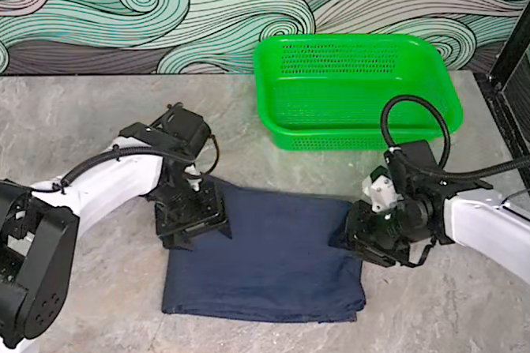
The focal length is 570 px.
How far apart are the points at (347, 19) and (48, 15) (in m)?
0.619
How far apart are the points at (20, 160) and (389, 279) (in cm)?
70.1
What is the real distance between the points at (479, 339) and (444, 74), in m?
0.497
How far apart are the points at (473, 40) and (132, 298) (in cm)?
89.6
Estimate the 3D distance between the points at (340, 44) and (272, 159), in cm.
29.6
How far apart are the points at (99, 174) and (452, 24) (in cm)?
90.9
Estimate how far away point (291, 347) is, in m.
0.874
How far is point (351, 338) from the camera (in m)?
0.881
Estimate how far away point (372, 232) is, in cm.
83.0
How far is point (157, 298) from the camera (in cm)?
91.8
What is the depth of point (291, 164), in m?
1.105
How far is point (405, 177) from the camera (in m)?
0.762
